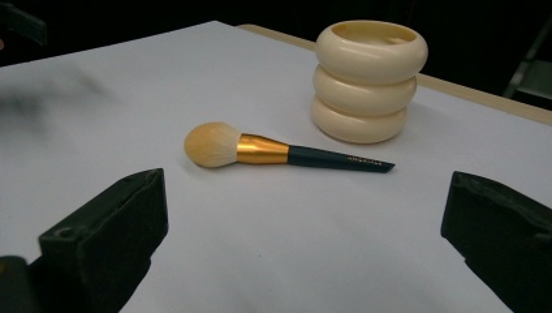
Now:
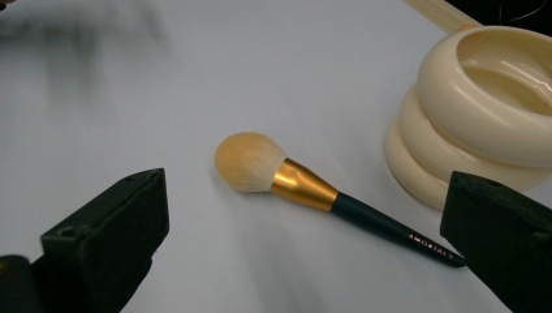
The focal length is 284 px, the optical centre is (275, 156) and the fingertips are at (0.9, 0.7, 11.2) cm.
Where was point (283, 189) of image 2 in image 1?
[247, 154]
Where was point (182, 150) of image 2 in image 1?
[150, 155]
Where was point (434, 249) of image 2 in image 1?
[367, 162]
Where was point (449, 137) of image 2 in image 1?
[351, 80]
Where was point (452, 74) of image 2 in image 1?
[338, 43]
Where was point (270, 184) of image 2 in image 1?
[235, 152]
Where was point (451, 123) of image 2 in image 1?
[347, 69]
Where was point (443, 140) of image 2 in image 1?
[348, 85]
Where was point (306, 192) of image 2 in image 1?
[264, 152]
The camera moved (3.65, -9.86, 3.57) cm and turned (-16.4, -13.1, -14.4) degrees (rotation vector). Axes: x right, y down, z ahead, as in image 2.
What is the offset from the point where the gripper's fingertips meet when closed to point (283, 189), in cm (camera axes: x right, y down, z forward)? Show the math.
Match in image 1: (247, 154)
Lens distortion: small
Corrected for the turn = (247, 154) rotated by (16.4, 13.1, 14.4) degrees = (324, 72)
Parallax in y = 72 - 189 = -117 px
Pixels from centre = 72 - 156 = -84 px
Depth = (focal length * move down - pixels from centre * move ahead) / parallax = (284 * (-9.86) - (-84) * 3.57) / (-117) = (-2800.24 - (-299.88)) / (-117) = -2500.36 / (-117) = 21.4 cm
Right of the camera = (x - centre x) * depth / focal length = (283 - 275) * 21.4 / 284 = 0.6 cm
Down from the camera = (y - centre y) * depth / focal length = (189 - 156) * 21.4 / 284 = 2.5 cm
From the fingertips = (right, down, depth) - fingertips = (0.6, 2.5, 21.4) - (0.9, 0.7, 11.2) = (-0.3, 1.8, 10.2) cm
Between the fingers? no
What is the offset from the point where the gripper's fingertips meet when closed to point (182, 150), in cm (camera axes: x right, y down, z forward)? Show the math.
Match in image 1: (150, 155)
Lens distortion: small
Corrected for the turn = (150, 155) rotated by (16.4, 13.1, 14.4) degrees = (231, 52)
Parallax in y = 52 - 150 = -98 px
Pixels from centre = 52 - 156 = -104 px
Depth = (focal length * move down - pixels from centre * move ahead) / parallax = (284 * (-9.86) - (-104) * 3.57) / (-98) = (-2800.24 - (-371.28)) / (-98) = -2428.96 / (-98) = 24.8 cm
Right of the camera = (x - centre x) * depth / focal length = (182 - 275) * 24.8 / 284 = -8.1 cm
Down from the camera = (y - centre y) * depth / focal length = (150 - 156) * 24.8 / 284 = -0.5 cm
From the fingertips = (right, down, depth) - fingertips = (-8.1, -0.5, 24.8) - (0.9, 0.7, 11.2) = (-9.0, -1.2, 13.6) cm
Between the fingers? no
